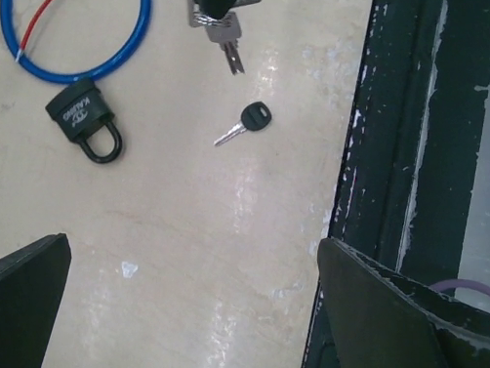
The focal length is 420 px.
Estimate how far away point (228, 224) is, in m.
0.405
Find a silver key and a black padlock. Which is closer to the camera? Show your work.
Silver key: pixel (224, 35), depth ≈ 22.8 cm
Black padlock: pixel (79, 111), depth ≈ 42.3 cm
Compare the depths: 22.8 < 42.3
Closer to the camera: silver key
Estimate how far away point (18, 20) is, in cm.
48.6
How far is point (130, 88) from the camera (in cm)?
44.6
